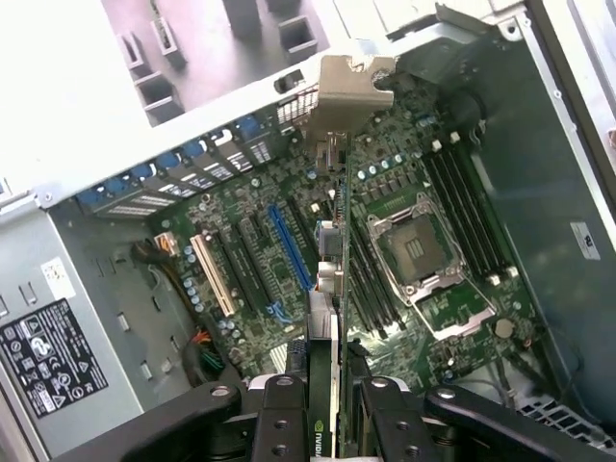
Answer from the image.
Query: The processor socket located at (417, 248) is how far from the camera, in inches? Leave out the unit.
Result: 15.3
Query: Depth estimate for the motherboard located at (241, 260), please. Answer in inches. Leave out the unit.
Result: 15.2
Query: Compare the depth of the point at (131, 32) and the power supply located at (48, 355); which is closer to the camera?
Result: power supply located at (48, 355)
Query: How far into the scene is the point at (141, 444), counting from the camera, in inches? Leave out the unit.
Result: 3.0
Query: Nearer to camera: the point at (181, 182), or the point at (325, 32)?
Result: point at (181, 182)
